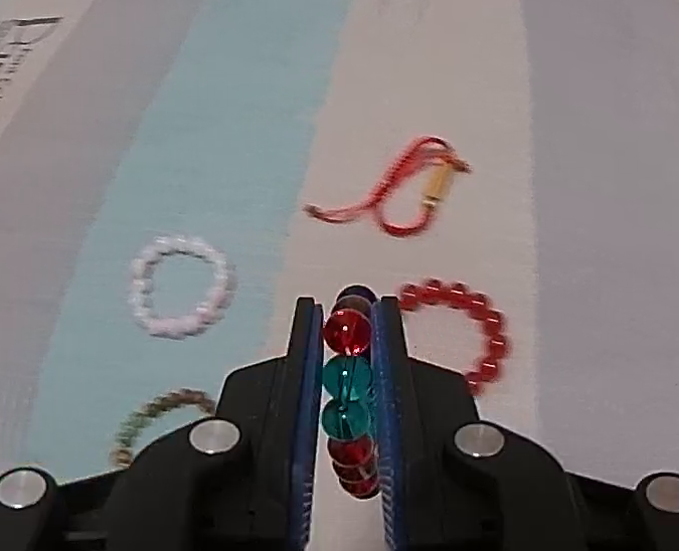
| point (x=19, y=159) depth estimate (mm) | 470 |
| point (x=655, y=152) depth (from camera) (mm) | 370 |
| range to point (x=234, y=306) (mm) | 367 |
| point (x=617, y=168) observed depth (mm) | 370 |
